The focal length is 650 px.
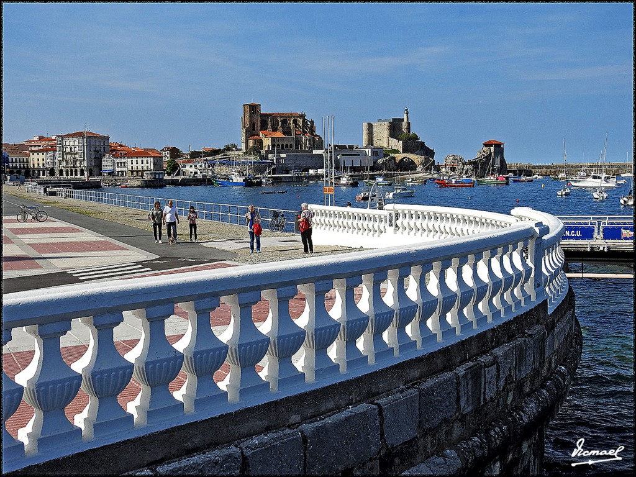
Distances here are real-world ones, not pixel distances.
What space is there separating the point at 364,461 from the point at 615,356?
1049cm

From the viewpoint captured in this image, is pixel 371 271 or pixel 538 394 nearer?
pixel 371 271

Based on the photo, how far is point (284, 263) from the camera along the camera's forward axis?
159 inches

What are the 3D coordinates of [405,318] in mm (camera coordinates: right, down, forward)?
(649, 589, 4797)

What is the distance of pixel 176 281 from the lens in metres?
3.55

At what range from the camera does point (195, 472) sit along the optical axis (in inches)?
137

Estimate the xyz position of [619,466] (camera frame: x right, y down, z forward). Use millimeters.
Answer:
(3780, 2853, 8148)

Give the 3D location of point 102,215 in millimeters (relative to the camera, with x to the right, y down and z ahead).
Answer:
(-11287, -1222, 34094)

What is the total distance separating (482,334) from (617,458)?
13.3 ft

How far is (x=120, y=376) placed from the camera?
11.1 ft

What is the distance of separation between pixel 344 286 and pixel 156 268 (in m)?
10.7

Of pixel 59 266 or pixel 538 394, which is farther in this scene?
pixel 59 266

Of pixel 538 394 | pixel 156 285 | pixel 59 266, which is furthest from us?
pixel 59 266

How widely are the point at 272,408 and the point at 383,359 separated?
103 centimetres

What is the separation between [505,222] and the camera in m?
10.9

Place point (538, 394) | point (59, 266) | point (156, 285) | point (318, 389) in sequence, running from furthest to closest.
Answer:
point (59, 266) → point (538, 394) → point (318, 389) → point (156, 285)

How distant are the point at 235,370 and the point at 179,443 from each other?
0.53m

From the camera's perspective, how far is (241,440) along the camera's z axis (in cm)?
379

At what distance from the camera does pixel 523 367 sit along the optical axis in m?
6.34

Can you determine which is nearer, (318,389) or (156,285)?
(156,285)

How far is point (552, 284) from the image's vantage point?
8.02m

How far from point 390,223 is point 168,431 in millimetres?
13647

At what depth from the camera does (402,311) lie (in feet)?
15.5
